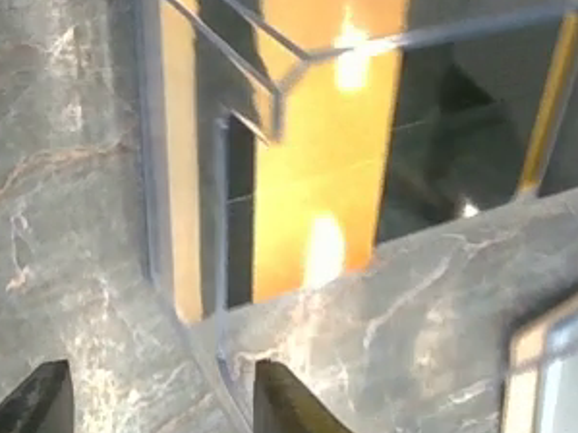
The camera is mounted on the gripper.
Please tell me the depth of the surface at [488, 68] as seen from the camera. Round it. 23 centimeters
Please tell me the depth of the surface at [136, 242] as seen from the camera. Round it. 20 centimeters
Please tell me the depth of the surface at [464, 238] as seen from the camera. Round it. 27 centimeters
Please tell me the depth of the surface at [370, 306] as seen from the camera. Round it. 27 centimeters
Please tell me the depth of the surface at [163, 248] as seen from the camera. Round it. 21 centimeters
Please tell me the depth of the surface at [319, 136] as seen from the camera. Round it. 22 centimeters
